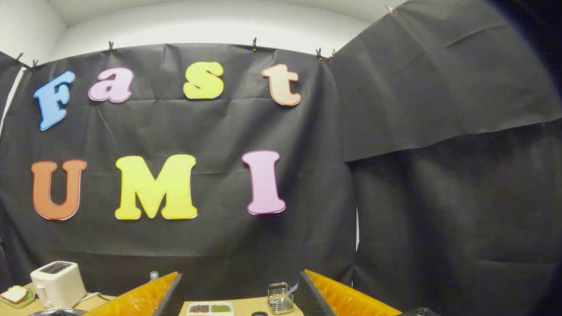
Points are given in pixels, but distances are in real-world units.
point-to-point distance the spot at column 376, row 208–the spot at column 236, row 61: 105.1 cm
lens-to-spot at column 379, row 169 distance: 91.1 cm
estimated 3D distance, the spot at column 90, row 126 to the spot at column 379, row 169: 128.9 cm
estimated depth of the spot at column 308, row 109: 110.9 cm
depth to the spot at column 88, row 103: 76.4 cm
